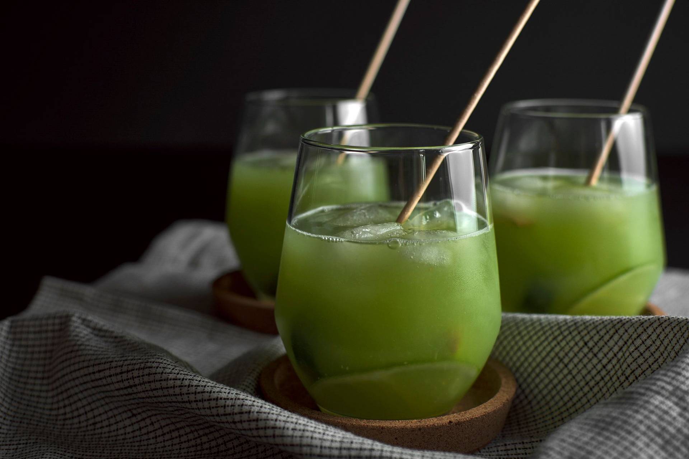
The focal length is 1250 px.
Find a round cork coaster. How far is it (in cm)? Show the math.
Position in the image: (412, 431)
Opposite edges: (263, 396), (505, 417)
Apparent size = √((505 - 263)² + (417 - 396)²) = 243 px
True size ≈ 9.6 cm
Depth = focal length · true size / apparent size = 1250 · 9.6 / 243 = 49.4 cm
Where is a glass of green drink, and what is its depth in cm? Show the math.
Position in the image: (388, 273)
Opposite edges: (384, 417), (395, 124)
Apparent size = √((395 - 384)² + (417 - 124)²) = 293 px
True size ≈ 11.3 cm
Depth = focal length · true size / apparent size = 1250 · 11.3 / 293 = 48.2 cm
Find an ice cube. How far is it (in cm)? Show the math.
Position in the image: (365, 216)
Opposite edges: (330, 221), (395, 212)
Apparent size = √((395 - 330)² + (221 - 212)²) = 66 px
True size ≈ 2.6 cm
Depth = focal length · true size / apparent size = 1250 · 2.6 / 66 = 49.2 cm
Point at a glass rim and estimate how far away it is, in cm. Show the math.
Position in the image: (390, 148)
Opposite edges: (300, 137), (482, 139)
Apparent size = √((482 - 300)² + (139 - 137)²) = 182 px
True size ≈ 6.9 cm
Depth = focal length · true size / apparent size = 1250 · 6.9 / 182 = 47.4 cm
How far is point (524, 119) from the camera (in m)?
0.599
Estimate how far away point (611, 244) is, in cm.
57.5
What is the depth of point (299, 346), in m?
0.492
